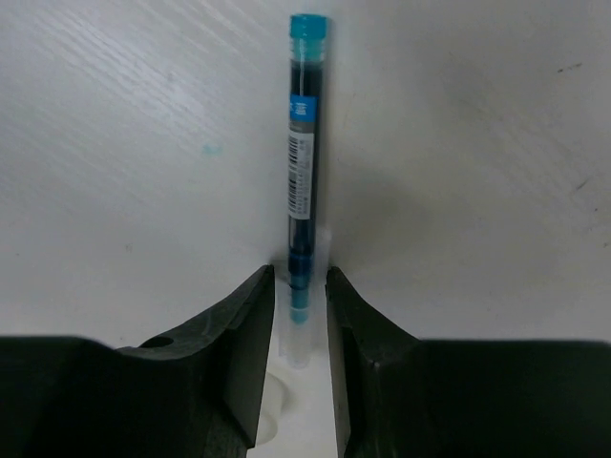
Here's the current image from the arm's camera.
the spot at pixel <200, 264> range from camera: 152 millimeters
direct distance the table at <477, 143>–the spot at pixel <46, 96>: 135 millimeters
dist the spot at pixel <461, 185> to the blue pen at <304, 143>: 53 millimeters
measured distance the spot at pixel <96, 215> to the spot at pixel <346, 195>: 95 millimeters
